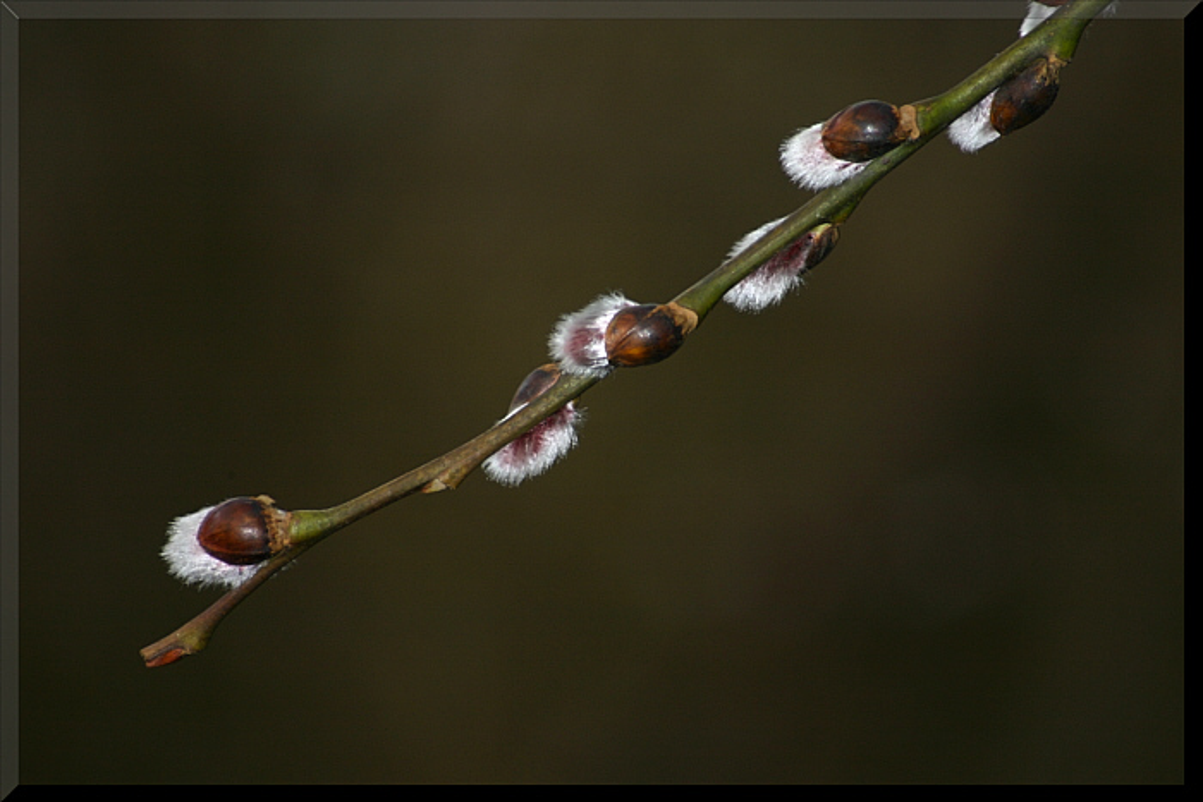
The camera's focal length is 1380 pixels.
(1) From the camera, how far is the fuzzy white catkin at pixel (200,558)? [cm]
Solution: ~11.6 cm.
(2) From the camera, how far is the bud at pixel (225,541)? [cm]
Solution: ~11.2 cm.
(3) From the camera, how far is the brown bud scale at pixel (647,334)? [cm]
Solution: ~11.3 cm.
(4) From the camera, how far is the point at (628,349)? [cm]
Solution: ~11.3 cm.
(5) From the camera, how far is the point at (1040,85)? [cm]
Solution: ~11.7 cm.
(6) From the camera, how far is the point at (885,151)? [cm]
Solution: ~11.5 cm.
